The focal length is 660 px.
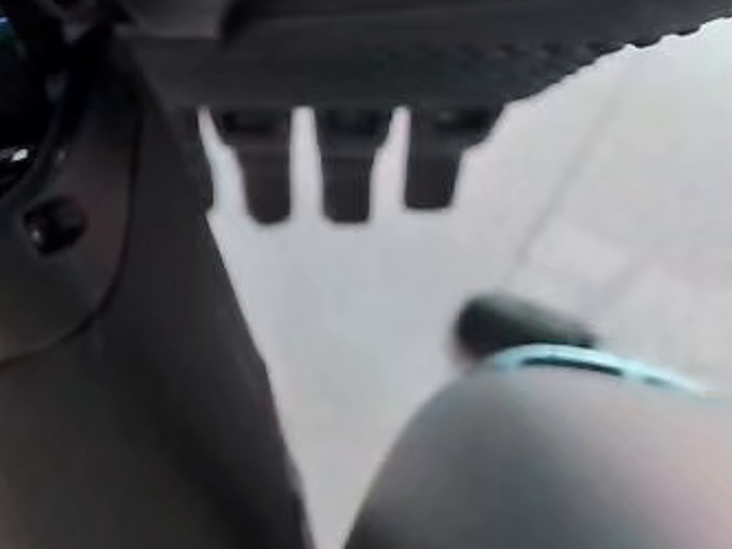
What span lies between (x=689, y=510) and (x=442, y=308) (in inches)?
19.72

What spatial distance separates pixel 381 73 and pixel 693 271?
57.3 centimetres

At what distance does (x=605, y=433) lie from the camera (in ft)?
0.284

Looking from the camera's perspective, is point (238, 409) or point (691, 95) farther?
point (691, 95)

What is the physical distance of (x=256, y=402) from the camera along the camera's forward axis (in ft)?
0.246

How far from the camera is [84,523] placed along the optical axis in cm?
6.4

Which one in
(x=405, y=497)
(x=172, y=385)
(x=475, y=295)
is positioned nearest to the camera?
(x=172, y=385)

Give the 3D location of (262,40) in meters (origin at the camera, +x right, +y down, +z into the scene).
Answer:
(-0.010, -0.022, 0.063)

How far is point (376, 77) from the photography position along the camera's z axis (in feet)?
0.241

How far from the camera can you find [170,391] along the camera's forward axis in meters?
0.060

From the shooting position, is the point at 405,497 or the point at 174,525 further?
the point at 405,497

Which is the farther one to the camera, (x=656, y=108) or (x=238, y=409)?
(x=656, y=108)

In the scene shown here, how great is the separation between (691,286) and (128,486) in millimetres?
593

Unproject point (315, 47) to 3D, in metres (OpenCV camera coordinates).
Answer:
(-0.005, -0.022, 0.065)

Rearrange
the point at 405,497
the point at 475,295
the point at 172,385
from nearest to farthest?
the point at 172,385
the point at 405,497
the point at 475,295

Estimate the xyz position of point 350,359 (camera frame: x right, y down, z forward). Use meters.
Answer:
(-0.016, 0.076, 0.590)

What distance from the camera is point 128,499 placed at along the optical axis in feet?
0.209

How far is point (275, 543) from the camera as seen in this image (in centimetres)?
8.0

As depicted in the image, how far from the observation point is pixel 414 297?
1.904ft

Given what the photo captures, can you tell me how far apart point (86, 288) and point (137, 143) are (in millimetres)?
13

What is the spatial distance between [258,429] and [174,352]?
0.064 ft

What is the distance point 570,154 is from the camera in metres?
0.594
